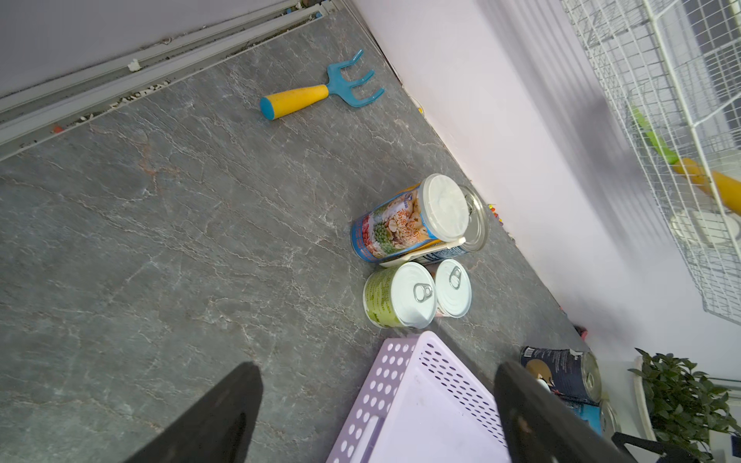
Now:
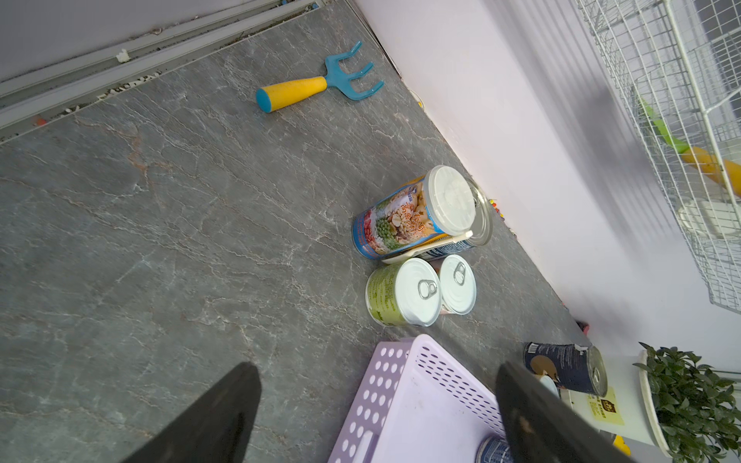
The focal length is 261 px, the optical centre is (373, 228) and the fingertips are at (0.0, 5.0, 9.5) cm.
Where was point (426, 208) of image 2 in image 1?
[420, 215]
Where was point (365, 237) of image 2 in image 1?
[363, 241]
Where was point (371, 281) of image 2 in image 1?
[368, 283]
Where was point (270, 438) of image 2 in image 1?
[268, 433]
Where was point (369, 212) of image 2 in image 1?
[368, 217]
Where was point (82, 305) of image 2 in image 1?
[94, 303]
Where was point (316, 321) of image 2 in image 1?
[314, 322]
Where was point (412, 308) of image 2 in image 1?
[408, 310]
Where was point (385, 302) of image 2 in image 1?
[381, 304]
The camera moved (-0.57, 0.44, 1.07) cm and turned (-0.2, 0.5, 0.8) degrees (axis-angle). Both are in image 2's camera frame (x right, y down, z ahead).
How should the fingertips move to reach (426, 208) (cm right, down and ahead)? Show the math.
In image 1: (420, 215)
Lens distortion: small
With the camera's turn undone = (420, 215) rotated by (0.2, -0.5, -0.8) degrees = (417, 213)
Disparity in x = 417 - 426 = -9 px, too small to triangulate
Depth by eye ≈ 24.4 cm
Right of the camera ≈ 4.9 cm
Down from the camera ≈ -1.7 cm
From the fingertips = (right, down, depth) - fingertips = (4.9, -1.7, 24.4) - (0.0, 5.0, 9.5) = (4.9, -6.7, 14.9) cm
Is that point where the fingertips would close? no
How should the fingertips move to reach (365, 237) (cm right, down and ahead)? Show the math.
In image 1: (363, 241)
Lens distortion: small
With the camera's turn undone = (363, 241) rotated by (0.2, -0.5, -0.8) degrees = (361, 240)
Disparity in x = 361 - 365 = -4 px, too small to triangulate
Depth by eye ≈ 32.3 cm
Right of the camera = (x - centre x) * depth / focal length = (365 - 373) * 32.3 / 261 = -1.0 cm
Down from the camera = (y - centre y) * depth / focal length = (237 - 228) * 32.3 / 261 = 1.1 cm
From the fingertips = (right, down, depth) - fingertips = (-1.0, 1.1, 32.3) - (0.0, 5.0, 9.5) = (-1.0, -3.9, 22.8) cm
Is that point where the fingertips would close? no
